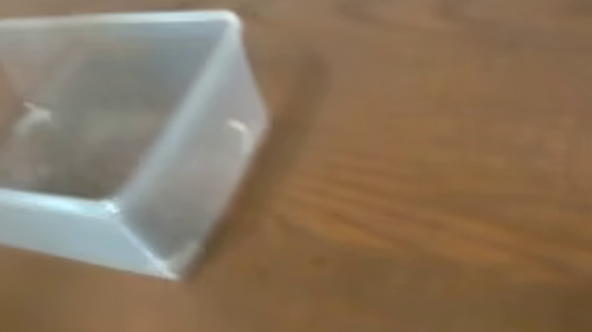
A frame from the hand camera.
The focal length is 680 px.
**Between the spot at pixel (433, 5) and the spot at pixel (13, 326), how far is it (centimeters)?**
Roughly 42.1 centimeters.

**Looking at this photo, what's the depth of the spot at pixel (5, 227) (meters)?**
Roughly 0.508 meters.

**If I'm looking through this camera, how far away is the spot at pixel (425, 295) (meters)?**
Roughly 0.401 meters.

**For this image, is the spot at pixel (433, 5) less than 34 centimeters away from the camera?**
No.

